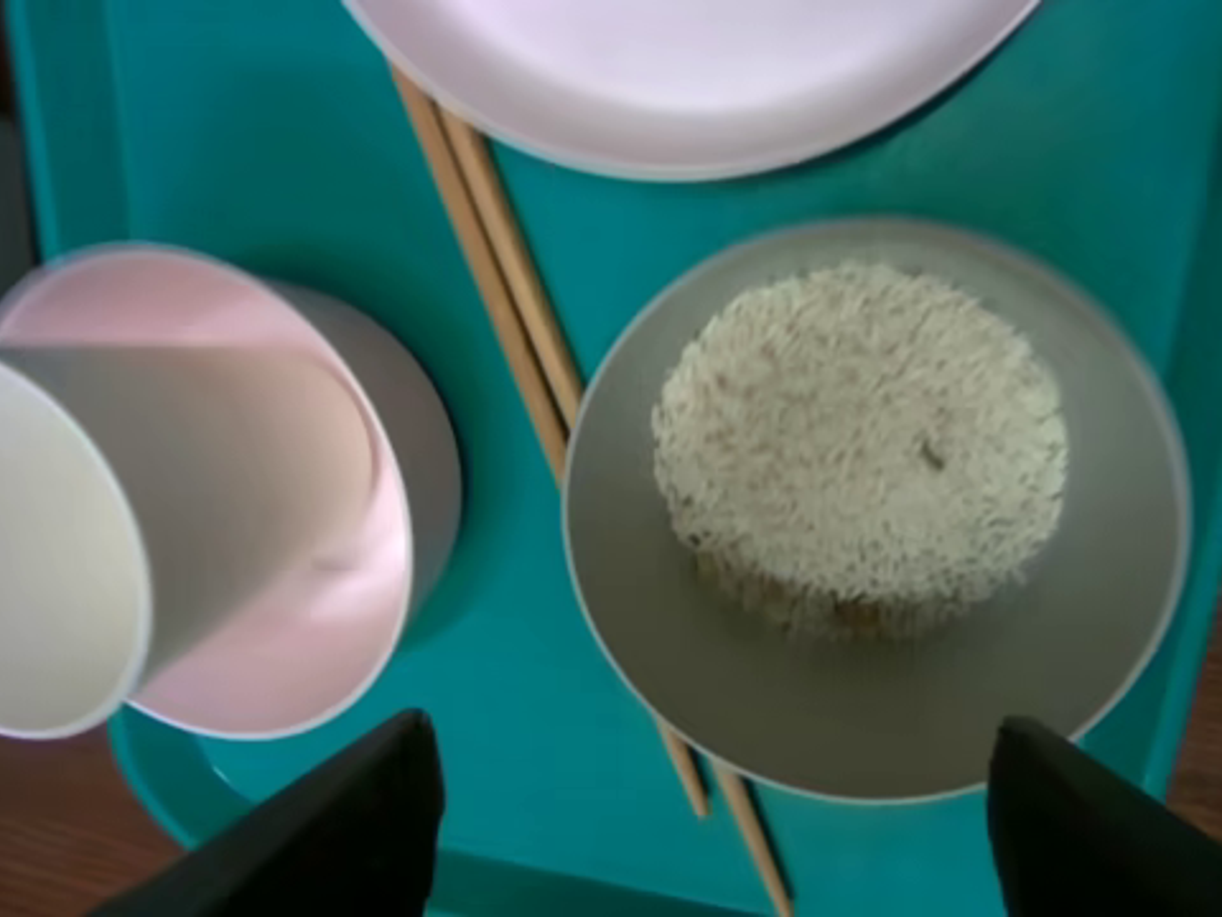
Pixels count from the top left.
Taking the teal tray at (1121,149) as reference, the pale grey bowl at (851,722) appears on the left side in the photo.
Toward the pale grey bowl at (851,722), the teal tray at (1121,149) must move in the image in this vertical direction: down.
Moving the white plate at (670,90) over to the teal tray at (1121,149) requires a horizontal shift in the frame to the right.
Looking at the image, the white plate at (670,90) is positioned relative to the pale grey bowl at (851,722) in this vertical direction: up.
